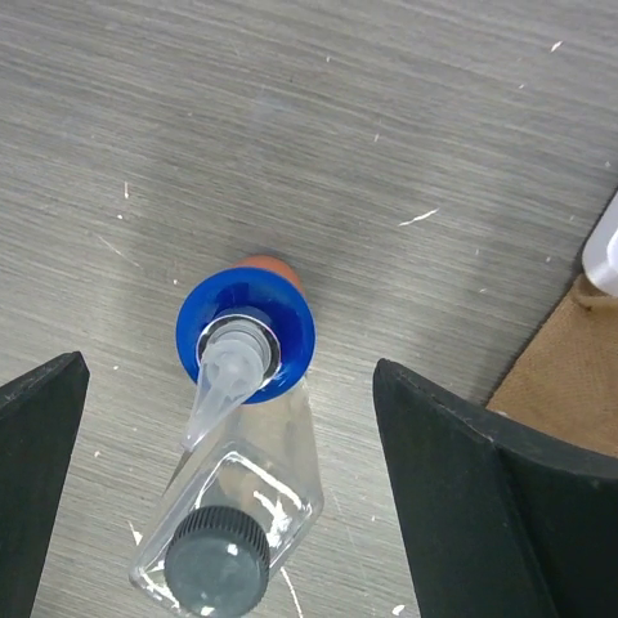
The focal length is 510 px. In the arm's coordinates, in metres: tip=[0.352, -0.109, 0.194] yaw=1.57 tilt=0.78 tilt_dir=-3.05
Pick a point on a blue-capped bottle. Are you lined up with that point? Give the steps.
Blue-capped bottle: pixel (246, 337)
Spot straight below the gripper: (229, 365)
Error right in the picture ≈ 0.005 m
Error up in the picture ≈ 0.008 m
Picture right, in the arm's axes = (cos(yaw), sin(yaw)) = (cos(1.57), sin(1.57)) = (0.001, 1.000)
Picture up, in the arm's axes = (-sin(yaw), cos(yaw)) = (-1.000, 0.001)
Move = error right * picture right + error up * picture up = 0.005 * (0.001, 1.000) + 0.008 * (-1.000, 0.001) = (-0.008, 0.005) m
New position = tip + move = (0.352, -0.109) + (-0.008, 0.005) = (0.344, -0.104) m
Distance to move = sqrt((-0.008)^2 + 0.005^2) = 0.009 m
Lined up (within 0.02 m)? 0.009 < 0.02, so yes
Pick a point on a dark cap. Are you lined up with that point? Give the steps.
Dark cap: pixel (216, 560)
Spot straight below the gripper: (229, 365)
Error right in the picture ≈ -0.004 m
Error up in the picture ≈ -0.065 m
Picture right, in the arm's axes = (cos(yaw), sin(yaw)) = (cos(1.57), sin(1.57)) = (0.001, 1.000)
Picture up, in the arm's axes = (-sin(yaw), cos(yaw)) = (-1.000, 0.001)
Move = error right * picture right + error up * picture up = -0.004 * (0.001, 1.000) + (-0.065) * (-1.000, 0.001) = (0.065, -0.004) m
New position = tip + move = (0.352, -0.109) + (0.065, -0.004) = (0.417, -0.113) m
Distance to move = sqrt(0.065^2 + (-0.004)^2) = 0.065 m
Lined up (within 0.02 m)? 0.065 >= 0.02, so no
